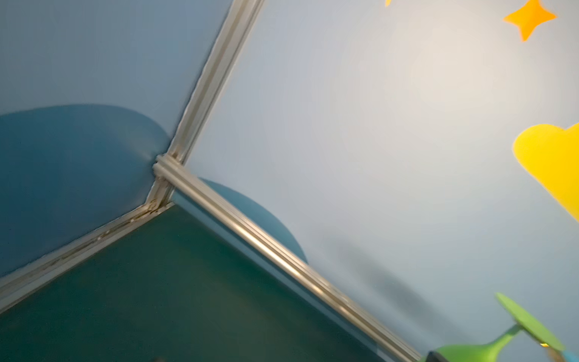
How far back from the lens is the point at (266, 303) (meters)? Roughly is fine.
It's 0.49 meters away.
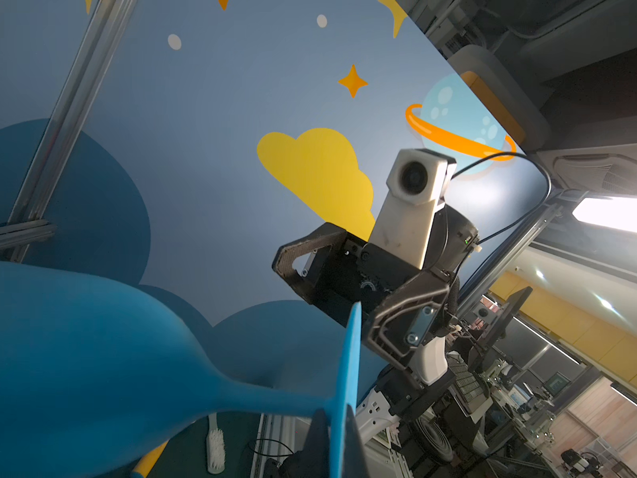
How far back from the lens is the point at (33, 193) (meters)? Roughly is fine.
It's 0.62 meters away.
